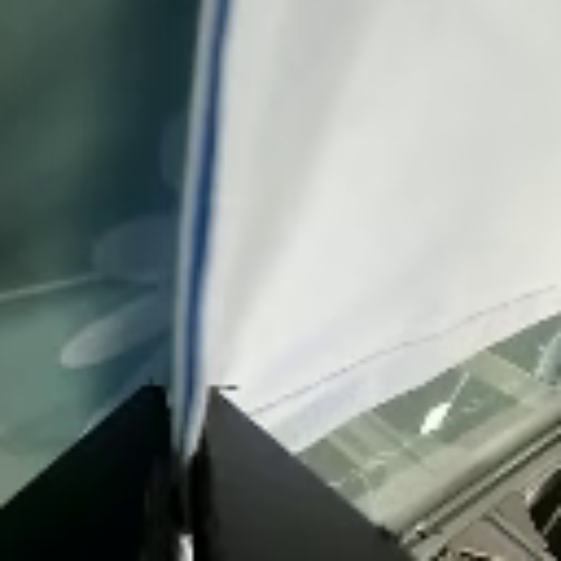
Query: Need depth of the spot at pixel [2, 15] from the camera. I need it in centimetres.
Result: It's roughly 12.8 centimetres from the lens.
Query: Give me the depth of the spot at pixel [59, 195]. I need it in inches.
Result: It's 6.1 inches away.
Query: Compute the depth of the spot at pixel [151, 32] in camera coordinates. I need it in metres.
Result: Its depth is about 0.150 metres.
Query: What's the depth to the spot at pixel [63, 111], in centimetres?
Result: It's roughly 14.6 centimetres from the lens.
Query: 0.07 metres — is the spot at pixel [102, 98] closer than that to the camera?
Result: No.
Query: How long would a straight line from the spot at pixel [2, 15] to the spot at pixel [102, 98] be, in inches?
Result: Somewhere around 1.0 inches.
